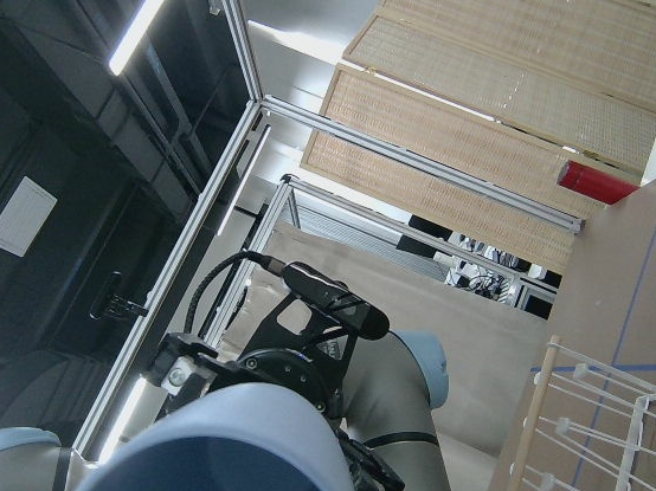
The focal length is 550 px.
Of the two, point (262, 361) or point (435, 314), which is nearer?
point (262, 361)

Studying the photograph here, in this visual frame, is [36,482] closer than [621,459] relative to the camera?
Yes

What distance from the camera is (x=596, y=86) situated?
2.005m

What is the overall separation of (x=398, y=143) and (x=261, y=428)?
1848 mm

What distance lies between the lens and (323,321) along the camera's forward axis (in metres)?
0.419

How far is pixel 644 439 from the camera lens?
0.782 meters

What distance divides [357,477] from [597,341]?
0.927 m

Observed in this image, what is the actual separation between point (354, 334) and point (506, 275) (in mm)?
1698

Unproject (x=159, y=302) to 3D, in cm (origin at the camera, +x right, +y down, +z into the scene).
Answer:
(-42.3, 14.3, 135.8)

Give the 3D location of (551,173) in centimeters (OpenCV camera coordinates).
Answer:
(74.8, -24.3, 185.8)

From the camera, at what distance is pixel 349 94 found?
1.973m

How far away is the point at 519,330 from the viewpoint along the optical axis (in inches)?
75.03

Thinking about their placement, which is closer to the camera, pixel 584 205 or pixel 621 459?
pixel 621 459

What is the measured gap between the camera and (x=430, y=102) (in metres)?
1.955

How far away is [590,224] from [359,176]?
2.660ft

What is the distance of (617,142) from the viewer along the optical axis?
1912mm

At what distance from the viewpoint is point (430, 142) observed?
1.916 m

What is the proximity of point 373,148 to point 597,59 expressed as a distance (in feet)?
3.652

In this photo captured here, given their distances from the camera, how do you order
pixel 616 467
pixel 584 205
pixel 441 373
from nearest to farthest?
1. pixel 441 373
2. pixel 616 467
3. pixel 584 205

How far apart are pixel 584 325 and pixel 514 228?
76.6cm

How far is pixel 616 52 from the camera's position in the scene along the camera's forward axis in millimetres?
2051

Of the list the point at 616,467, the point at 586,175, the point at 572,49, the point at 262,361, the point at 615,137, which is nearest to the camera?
the point at 262,361

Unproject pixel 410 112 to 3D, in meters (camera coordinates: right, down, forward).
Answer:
(0.291, -0.471, 1.947)
